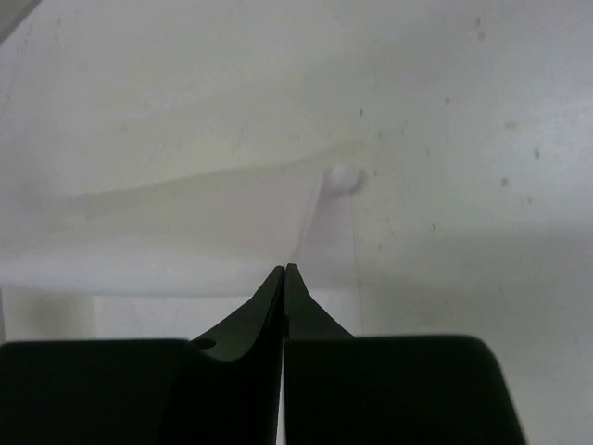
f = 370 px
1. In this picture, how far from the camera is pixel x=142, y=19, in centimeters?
35.9 centimeters
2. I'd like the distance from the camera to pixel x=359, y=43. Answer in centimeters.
23.3 centimeters
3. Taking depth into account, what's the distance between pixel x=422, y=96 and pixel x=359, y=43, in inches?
2.3 inches
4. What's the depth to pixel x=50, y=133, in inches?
19.1 inches
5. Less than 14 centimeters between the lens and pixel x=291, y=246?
no
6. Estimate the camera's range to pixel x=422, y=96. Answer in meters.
0.213 meters
